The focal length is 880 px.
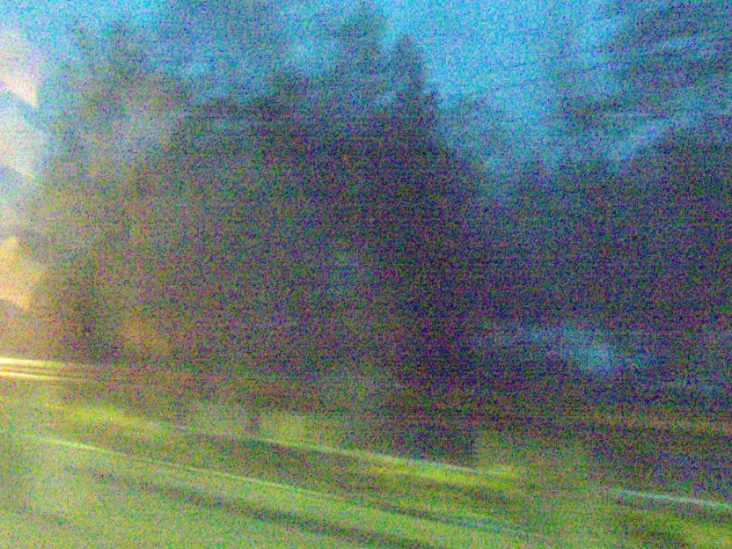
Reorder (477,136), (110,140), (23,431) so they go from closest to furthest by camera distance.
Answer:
(23,431) < (110,140) < (477,136)

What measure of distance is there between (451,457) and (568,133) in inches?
773

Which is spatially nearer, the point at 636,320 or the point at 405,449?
the point at 636,320

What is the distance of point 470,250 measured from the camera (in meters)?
58.7

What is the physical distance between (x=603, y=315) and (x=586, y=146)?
859cm

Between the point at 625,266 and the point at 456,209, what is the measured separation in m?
24.5

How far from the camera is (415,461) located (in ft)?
136

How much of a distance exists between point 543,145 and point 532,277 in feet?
92.1

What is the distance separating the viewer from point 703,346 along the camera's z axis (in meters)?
31.2

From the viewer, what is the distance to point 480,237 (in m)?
70.9

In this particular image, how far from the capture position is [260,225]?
36.3m

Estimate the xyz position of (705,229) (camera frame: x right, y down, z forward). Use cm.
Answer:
(1167, -150, 2960)

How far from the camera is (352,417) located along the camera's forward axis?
7.71 metres

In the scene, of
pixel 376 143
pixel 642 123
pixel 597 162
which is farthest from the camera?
pixel 376 143

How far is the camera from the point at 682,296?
118 ft

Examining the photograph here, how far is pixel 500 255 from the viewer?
65853mm

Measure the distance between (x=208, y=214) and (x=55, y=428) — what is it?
3234 cm

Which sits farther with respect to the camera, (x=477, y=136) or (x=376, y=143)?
(x=477, y=136)

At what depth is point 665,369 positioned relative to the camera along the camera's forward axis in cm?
3611

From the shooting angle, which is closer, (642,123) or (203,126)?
(642,123)

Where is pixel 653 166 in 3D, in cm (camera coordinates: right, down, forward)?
(1024, -370, 3072)

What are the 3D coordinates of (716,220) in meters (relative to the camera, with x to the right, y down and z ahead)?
(11.90, -1.78, 29.17)

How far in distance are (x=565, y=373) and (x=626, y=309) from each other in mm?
39840
